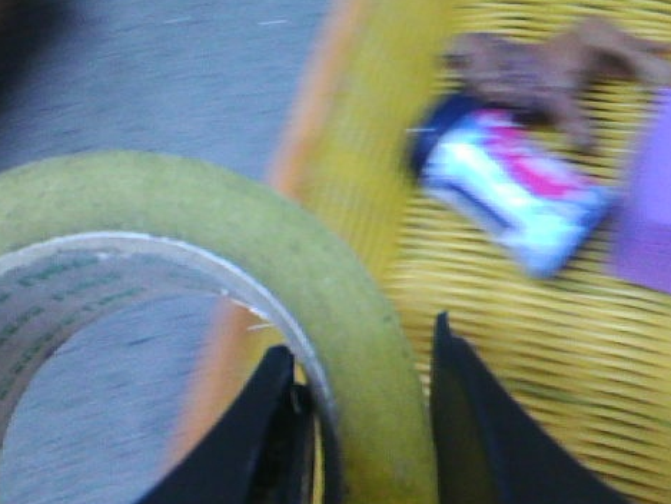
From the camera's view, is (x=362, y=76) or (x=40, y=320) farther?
(x=362, y=76)

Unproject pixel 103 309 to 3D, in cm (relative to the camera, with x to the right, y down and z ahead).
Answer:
(-4.5, 1.1, 13.9)

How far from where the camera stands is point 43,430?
1.007 ft

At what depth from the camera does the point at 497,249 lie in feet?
1.04

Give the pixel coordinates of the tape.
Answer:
(148, 307)

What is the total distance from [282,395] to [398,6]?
266 mm

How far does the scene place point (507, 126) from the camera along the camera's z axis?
29.1cm

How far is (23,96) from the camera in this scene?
0.38m

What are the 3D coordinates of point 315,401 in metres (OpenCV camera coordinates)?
(-0.003, 0.021, 0.100)

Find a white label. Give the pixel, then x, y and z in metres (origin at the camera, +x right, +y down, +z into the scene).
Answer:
[512, 185], at (0.071, -0.026, 0.278)

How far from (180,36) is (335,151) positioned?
0.15 m

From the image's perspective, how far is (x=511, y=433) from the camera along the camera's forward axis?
8.5cm

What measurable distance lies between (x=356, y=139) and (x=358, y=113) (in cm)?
1.1

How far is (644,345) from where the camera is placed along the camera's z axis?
29.6 centimetres

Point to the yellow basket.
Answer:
(577, 307)

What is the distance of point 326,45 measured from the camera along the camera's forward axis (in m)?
0.29

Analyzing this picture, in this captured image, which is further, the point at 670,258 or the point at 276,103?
the point at 276,103

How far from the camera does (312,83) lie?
28.9cm

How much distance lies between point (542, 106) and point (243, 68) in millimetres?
162

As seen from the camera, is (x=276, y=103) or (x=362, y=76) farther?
(x=276, y=103)
